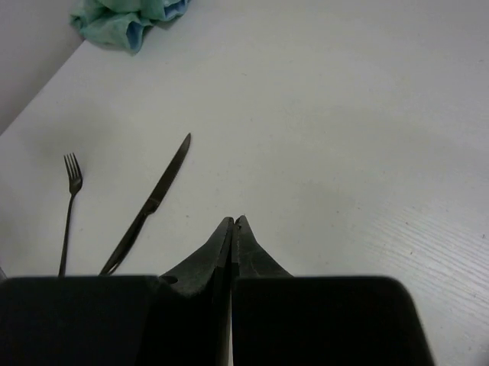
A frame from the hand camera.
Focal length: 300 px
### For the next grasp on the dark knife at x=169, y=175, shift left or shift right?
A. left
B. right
A.

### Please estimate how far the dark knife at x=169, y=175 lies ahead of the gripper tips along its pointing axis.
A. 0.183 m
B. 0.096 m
A.

